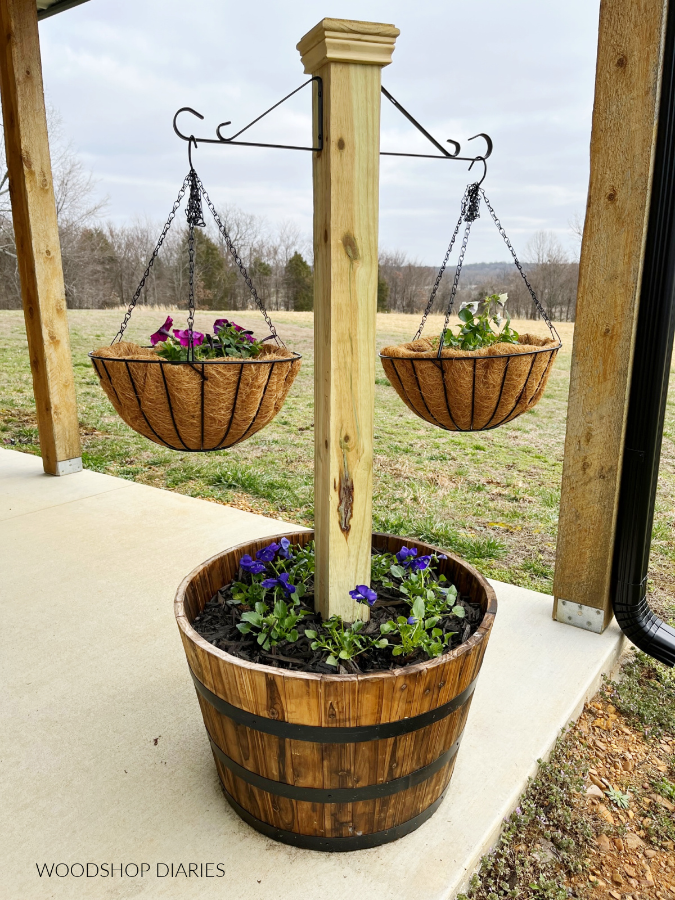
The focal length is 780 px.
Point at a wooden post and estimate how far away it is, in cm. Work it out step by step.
Location: (347, 302)
Edges: (343, 617), (352, 23)
Size in pixels = sqrt((352 - 343)**2 + (617 - 23)**2) = 594 px
Real size ~ 93.3 cm
Distance from the camera = focal length * real size / size in pixels = 780 * 93.3 / 594 = 122.5 cm
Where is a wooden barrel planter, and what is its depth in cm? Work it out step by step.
Location: (331, 724)
Edges: (199, 697), (455, 748)
Size in pixels = sqrt((455 - 199)**2 + (748 - 697)**2) = 261 px
Real size ~ 39.5 cm
Distance from the camera = focal length * real size / size in pixels = 780 * 39.5 / 261 = 118.0 cm
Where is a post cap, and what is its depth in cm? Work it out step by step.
Location: (347, 43)
Edges: (298, 48), (397, 37)
Size in pixels = sqrt((397 - 298)**2 + (48 - 37)**2) = 100 px
Real size ~ 14.7 cm
Distance from the camera = focal length * real size / size in pixels = 780 * 14.7 / 100 = 114.7 cm
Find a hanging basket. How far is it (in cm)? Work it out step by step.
Location: (194, 379)
Edges: (189, 171), (200, 452)
Size in pixels = sqrt((200 - 189)**2 + (452 - 171)**2) = 281 px
Real size ~ 51.6 cm
Distance from the camera = focal length * real size / size in pixels = 780 * 51.6 / 281 = 143.2 cm
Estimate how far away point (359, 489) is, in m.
1.30
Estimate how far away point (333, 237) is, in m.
1.20
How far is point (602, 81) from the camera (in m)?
1.61
